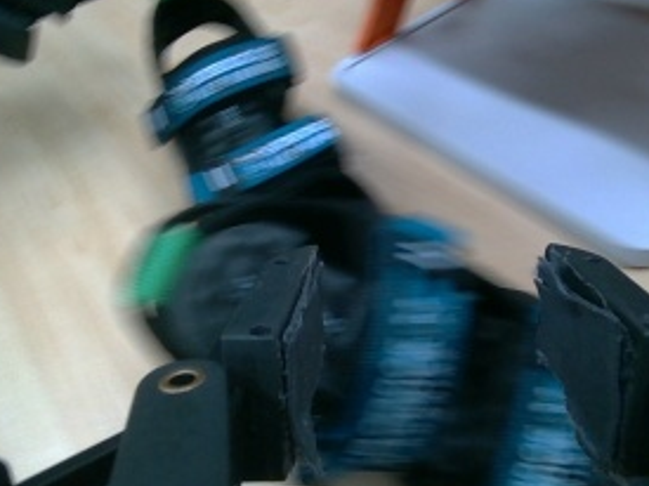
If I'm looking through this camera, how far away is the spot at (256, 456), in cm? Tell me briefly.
The spot at (256, 456) appears at a camera distance of 7.2cm.

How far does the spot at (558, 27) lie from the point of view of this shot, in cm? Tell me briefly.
Relative to the camera, the spot at (558, 27) sits at a depth of 34.3cm.

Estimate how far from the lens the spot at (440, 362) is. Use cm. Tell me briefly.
Along the camera's viewing axis, the spot at (440, 362) is 14.2cm out.

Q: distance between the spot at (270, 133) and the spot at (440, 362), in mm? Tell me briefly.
The distance separating the spot at (270, 133) and the spot at (440, 362) is roughly 132mm.

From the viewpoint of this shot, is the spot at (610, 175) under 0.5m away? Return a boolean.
True

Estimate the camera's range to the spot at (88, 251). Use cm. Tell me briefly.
Along the camera's viewing axis, the spot at (88, 251) is 29.4cm out.

